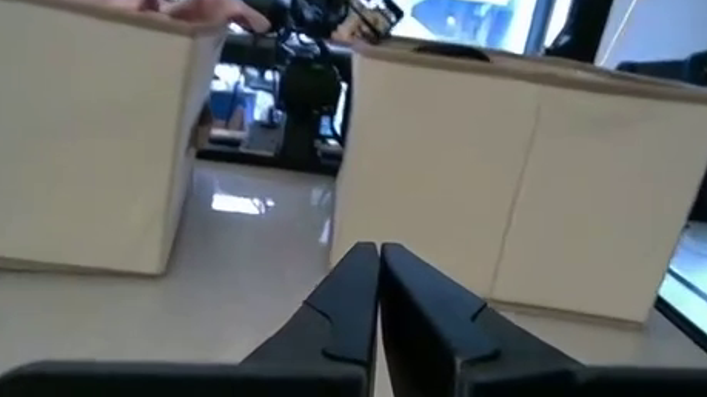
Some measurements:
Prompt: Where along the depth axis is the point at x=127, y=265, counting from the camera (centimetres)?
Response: approx. 41.1 cm

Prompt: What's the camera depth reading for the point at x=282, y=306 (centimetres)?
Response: approx. 41.2 cm

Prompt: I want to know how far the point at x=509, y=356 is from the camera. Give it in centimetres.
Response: approx. 6.0 cm

